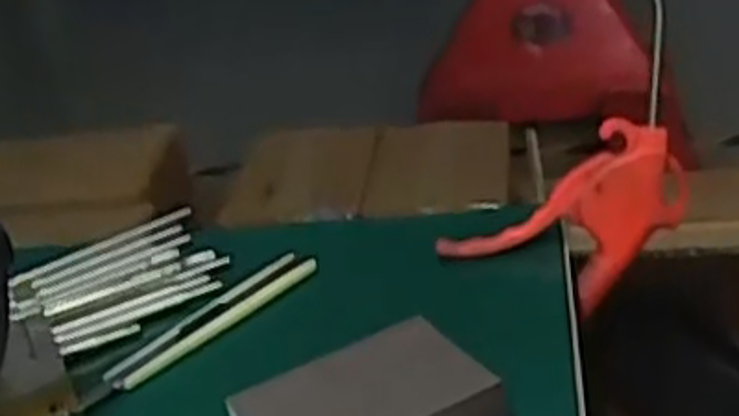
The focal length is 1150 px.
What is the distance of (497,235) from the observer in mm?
587

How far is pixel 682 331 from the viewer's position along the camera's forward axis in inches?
30.68

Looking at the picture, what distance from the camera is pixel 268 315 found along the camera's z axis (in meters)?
0.583

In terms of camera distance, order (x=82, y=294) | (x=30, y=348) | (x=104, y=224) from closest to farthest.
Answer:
(x=30, y=348) < (x=82, y=294) < (x=104, y=224)

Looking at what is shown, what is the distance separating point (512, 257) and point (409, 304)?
6.1 cm

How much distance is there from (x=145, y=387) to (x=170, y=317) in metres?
0.054

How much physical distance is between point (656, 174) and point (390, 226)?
5.71 inches

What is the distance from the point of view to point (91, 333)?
1.927 feet

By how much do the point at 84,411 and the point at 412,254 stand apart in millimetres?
184

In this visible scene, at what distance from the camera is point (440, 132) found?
1429mm

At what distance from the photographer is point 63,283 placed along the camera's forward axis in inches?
24.42

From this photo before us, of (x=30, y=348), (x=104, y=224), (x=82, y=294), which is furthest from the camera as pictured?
(x=104, y=224)

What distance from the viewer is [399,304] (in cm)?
60.6

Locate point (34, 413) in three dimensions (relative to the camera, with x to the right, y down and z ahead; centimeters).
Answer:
(-15.6, 9.6, 53.2)

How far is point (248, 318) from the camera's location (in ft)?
1.901

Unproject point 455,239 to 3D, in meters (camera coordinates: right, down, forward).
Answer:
(0.044, 0.016, 0.591)

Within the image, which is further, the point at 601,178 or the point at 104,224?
the point at 104,224

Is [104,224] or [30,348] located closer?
[30,348]

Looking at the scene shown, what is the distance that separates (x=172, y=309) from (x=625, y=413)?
351mm

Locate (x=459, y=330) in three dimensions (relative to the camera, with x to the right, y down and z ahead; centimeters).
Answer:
(4.7, 6.4, 60.4)

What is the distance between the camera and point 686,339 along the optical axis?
78.1 cm

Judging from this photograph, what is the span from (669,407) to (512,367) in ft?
0.797
